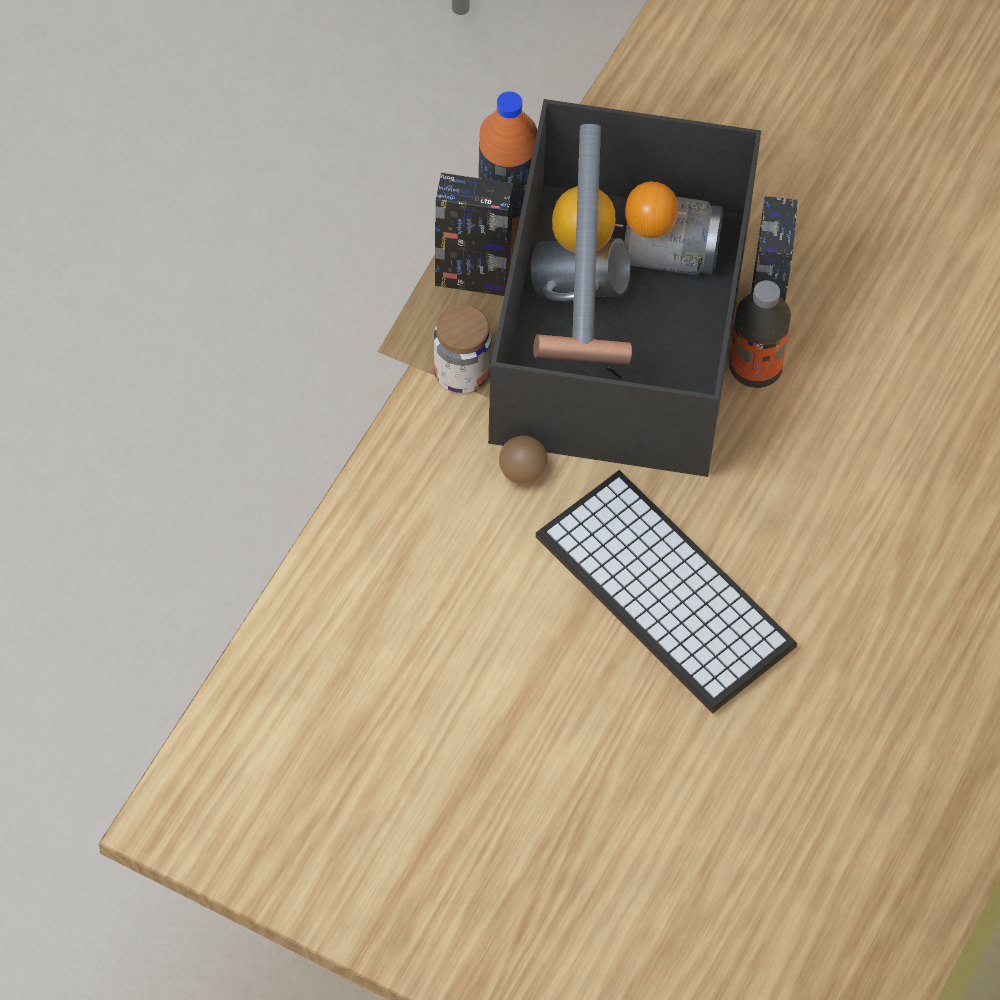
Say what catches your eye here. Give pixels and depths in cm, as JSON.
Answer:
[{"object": "ball", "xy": [523, 459], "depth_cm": 411.4}, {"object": "box", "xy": [473, 233], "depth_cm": 418.8}]

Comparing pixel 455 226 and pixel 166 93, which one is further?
pixel 166 93

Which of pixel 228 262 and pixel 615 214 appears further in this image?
pixel 228 262

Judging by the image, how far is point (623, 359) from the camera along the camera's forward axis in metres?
4.11

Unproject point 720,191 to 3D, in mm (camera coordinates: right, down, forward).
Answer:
(267, -373, 4321)

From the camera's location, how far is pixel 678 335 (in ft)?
13.99

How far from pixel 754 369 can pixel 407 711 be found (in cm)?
59.3

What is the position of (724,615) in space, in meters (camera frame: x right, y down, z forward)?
(0.255, 0.131, 4.056)

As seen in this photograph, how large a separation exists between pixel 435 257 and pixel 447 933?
845 millimetres

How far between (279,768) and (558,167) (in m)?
0.85

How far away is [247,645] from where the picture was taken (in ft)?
13.27

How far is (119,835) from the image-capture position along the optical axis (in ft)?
12.87

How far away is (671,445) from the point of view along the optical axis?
412.2 centimetres

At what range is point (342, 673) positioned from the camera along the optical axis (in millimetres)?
4029

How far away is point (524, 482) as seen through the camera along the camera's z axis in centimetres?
413.1

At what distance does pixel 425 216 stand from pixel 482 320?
115.6 centimetres

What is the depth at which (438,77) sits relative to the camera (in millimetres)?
5418
